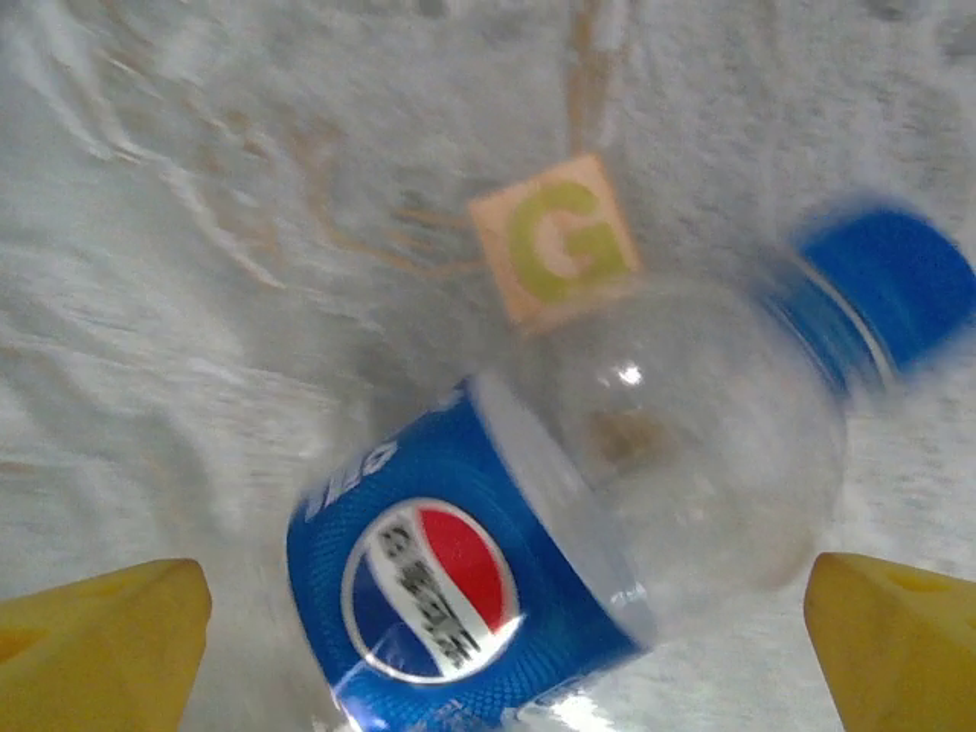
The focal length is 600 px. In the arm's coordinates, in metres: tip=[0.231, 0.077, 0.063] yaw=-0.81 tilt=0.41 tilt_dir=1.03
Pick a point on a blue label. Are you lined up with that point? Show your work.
Blue label: pixel (446, 610)
Spot straight below the gripper: (506, 583)
Gap right in the image ≈ -0.010 m
Gap up in the image ≈ -0.004 m
Image right, in the arm's axes = (cos(yaw), sin(yaw)) = (cos(-0.81), sin(-0.81)) = (0.689, -0.724)
Image up, in the arm's axes = (-sin(yaw), cos(yaw)) = (0.724, 0.689)
Move = gap right * image right + gap up * image up = -0.010 * (0.689, -0.724) + (-0.004) * (0.724, 0.689) = (-0.010, 0.004) m
Target = tip + move = (0.231, 0.077) + (-0.010, 0.004) = (0.221, 0.081) m
Distance to move = sqrt((-0.010)^2 + 0.004^2) = 0.011 m
Lined up (within 0.02 m)? 0.011 < 0.02, so yes
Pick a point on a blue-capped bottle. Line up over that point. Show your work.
Blue-capped bottle: pixel (632, 476)
Spot straight below the gripper: (506, 583)
Gap right in the image ≈ 0.024 m
Gap up in the image ≈ 0.008 m
Image right, in the arm's axes = (cos(yaw), sin(yaw)) = (cos(-0.81), sin(-0.81)) = (0.689, -0.724)
Image up, in the arm's axes = (-sin(yaw), cos(yaw)) = (0.724, 0.689)
Move = gap right * image right + gap up * image up = 0.024 * (0.689, -0.724) + 0.008 * (0.724, 0.689) = (0.022, -0.012) m
Target = tip + move = (0.231, 0.077) + (0.022, -0.012) = (0.253, 0.065) m
Distance to move = sqrt(0.022^2 + (-0.012)^2) = 0.025 m
Lined up to begin with (within 0.02 m)? 0.025 >= 0.02, so no
